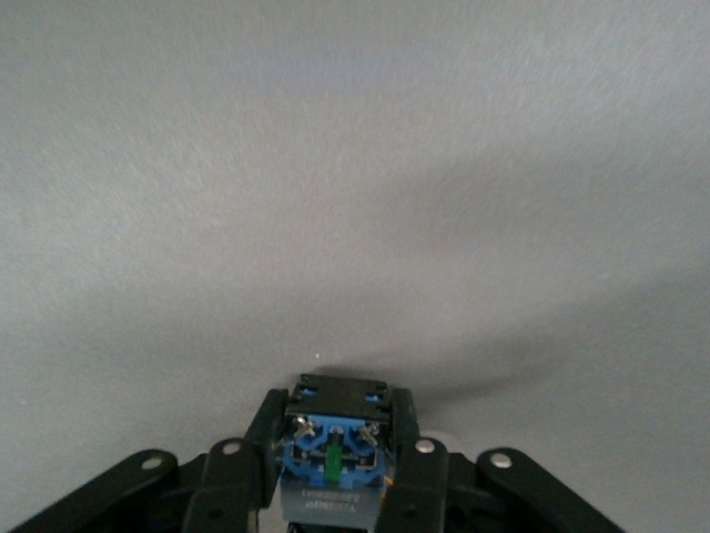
Camera-to-surface at (655, 297) range in meters?
Answer: Maybe 0.158m.
Along the viewing direction, how far away is the surface at (23, 134) in meters?
Answer: It's roughly 0.156m from the lens.
How far does the surface at (241, 400) lie from the point of view of this shot in meters?
Answer: Close to 0.172m.
What distance separates the surface at (346, 420) from the camera in meters?
Answer: About 0.141m from the camera.
Give the 3D distance separating the surface at (359, 47) and the surface at (355, 429). Measure in meters.
Answer: Just about 0.129m.
